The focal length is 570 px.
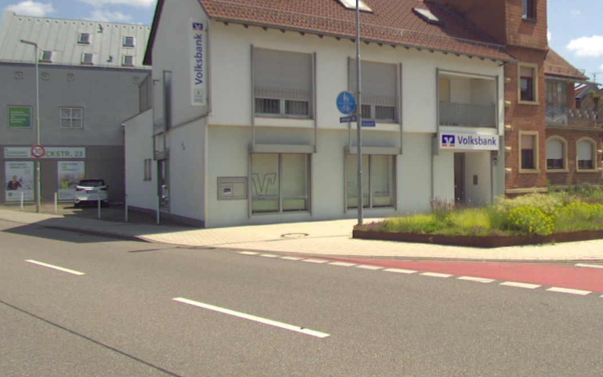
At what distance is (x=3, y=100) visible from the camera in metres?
35.9

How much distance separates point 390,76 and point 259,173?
19.1ft

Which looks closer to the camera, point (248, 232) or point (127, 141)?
point (248, 232)

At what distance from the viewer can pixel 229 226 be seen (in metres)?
17.6

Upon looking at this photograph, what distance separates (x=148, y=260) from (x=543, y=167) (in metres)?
17.6

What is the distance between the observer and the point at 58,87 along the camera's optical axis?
3656 centimetres

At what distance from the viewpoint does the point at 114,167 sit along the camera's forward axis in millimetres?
37348

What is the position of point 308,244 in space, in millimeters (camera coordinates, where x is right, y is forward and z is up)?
(212, 13528, -1282)

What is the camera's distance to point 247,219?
1787 cm

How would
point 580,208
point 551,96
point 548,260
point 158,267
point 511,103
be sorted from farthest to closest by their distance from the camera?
point 551,96, point 511,103, point 580,208, point 158,267, point 548,260

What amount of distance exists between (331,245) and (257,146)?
18.2 ft

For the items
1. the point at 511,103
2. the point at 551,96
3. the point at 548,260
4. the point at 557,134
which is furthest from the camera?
the point at 551,96

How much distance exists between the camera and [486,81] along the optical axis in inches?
886

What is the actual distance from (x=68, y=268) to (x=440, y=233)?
23.9ft

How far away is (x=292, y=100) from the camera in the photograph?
1824 cm

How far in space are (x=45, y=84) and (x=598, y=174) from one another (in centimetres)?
3223

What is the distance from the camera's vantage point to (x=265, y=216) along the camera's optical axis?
18109 millimetres

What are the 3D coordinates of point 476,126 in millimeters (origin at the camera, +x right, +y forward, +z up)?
(7399, 23212, 2535)

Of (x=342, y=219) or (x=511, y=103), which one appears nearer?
(x=342, y=219)

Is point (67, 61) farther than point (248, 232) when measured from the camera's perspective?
Yes

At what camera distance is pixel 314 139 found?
18822mm

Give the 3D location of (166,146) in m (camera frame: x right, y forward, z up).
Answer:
(-4.99, 22.08, 1.56)

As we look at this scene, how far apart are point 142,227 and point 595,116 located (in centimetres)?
2168
